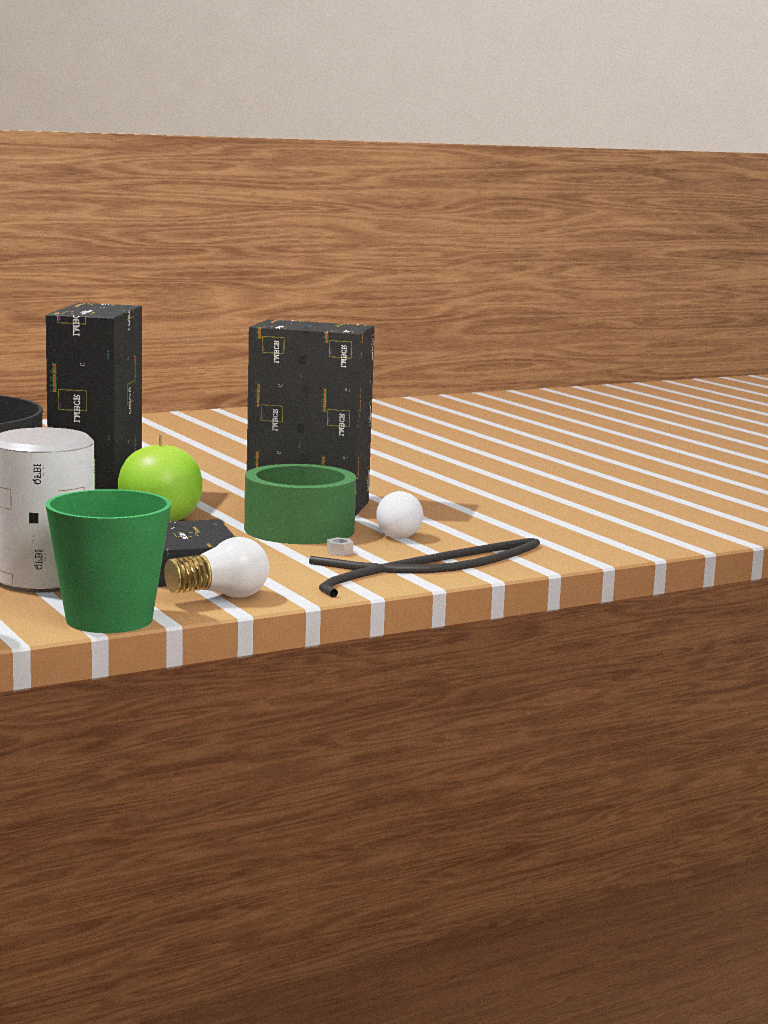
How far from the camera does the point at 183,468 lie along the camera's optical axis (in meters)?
1.342

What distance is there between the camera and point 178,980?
207.6cm

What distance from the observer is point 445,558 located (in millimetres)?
1282

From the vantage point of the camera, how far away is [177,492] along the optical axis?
52.64 inches

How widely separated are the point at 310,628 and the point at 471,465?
0.540 metres

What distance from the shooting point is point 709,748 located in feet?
8.143

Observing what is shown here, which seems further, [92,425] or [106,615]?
[92,425]

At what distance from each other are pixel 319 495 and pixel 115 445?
0.195m

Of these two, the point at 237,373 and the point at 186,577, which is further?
the point at 237,373

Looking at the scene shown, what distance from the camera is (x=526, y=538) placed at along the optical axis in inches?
52.61

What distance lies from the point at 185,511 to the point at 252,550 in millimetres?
219

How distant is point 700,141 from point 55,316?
225.7 centimetres

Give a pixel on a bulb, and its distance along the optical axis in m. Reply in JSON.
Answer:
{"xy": [221, 569], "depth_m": 1.138}

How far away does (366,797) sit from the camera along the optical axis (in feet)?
7.101

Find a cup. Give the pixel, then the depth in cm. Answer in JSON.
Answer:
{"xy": [108, 556], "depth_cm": 105.3}

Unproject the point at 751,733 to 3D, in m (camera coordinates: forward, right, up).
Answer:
(2.523, 0.585, -0.352)

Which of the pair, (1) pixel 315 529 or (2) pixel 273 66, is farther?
(2) pixel 273 66

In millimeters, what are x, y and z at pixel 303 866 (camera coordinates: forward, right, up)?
(2137, -108, -478)

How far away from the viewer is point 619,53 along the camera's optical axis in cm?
337.7
